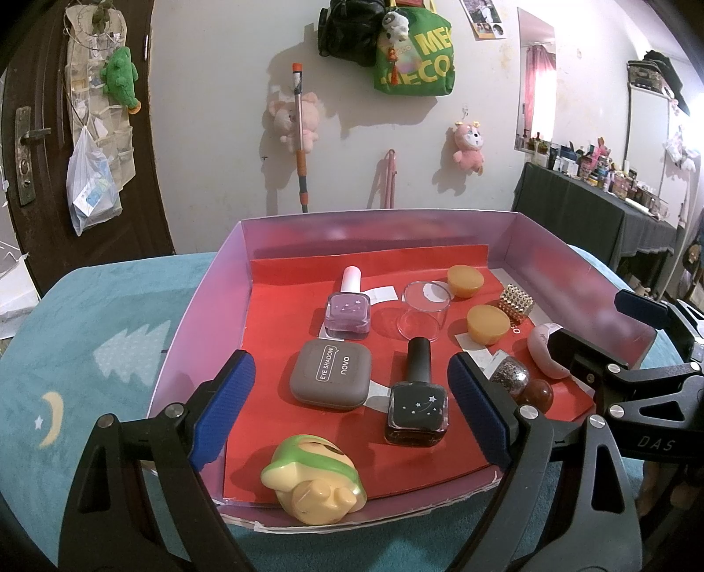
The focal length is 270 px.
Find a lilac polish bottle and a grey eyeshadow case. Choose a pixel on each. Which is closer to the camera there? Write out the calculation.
Lilac polish bottle: pixel (348, 312), depth: about 20.4 cm
Grey eyeshadow case: pixel (331, 374), depth: about 15.7 cm
Depths: 15.7 < 20.4
Answer: grey eyeshadow case
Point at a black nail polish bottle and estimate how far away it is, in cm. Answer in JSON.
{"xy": [416, 422], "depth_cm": 12.7}
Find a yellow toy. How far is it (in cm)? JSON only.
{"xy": [313, 479], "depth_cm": 8.1}
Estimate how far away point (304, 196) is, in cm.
98.7
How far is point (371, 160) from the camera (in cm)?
109.1
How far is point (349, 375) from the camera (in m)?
0.16
